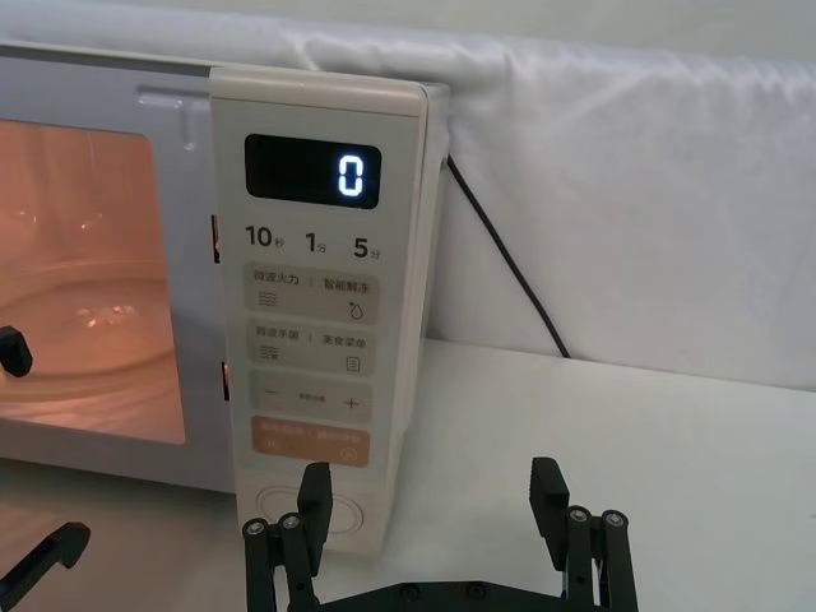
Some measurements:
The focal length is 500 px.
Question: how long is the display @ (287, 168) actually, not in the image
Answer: About 5.2cm.

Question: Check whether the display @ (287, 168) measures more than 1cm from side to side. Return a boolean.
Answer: True

